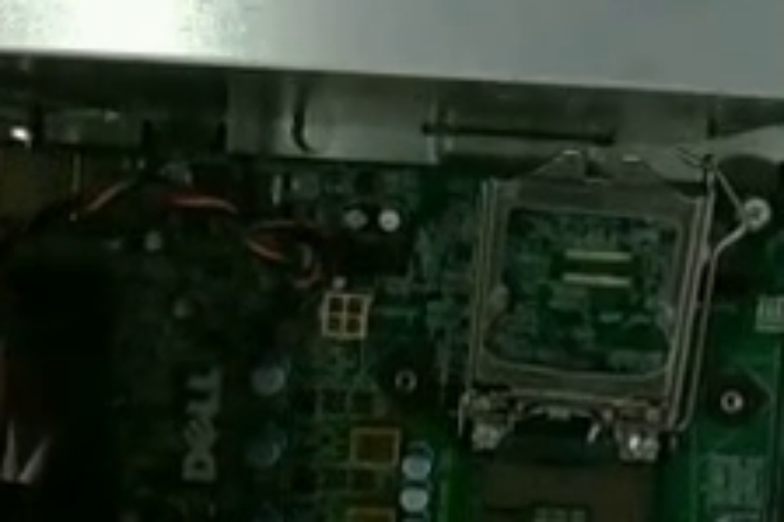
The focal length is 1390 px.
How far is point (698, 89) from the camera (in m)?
0.175
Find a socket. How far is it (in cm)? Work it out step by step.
Position in the image: (582, 296)
Edges: (568, 412), (602, 180)
Apparent size = sqrt((602 - 568)^2 + (412 - 180)^2) = 234 px
Physical size: about 5.3 cm
Depth = focal length * physical size / apparent size = 1390 * 5.3 / 234 = 31.5 cm
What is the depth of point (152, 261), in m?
0.318
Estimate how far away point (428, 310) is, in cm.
31.7
